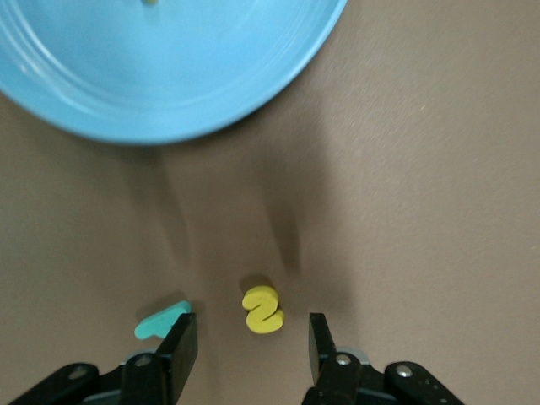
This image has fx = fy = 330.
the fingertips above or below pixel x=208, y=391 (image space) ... above
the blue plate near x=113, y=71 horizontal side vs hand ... left
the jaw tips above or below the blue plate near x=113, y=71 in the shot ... below
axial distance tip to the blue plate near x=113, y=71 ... 11mm
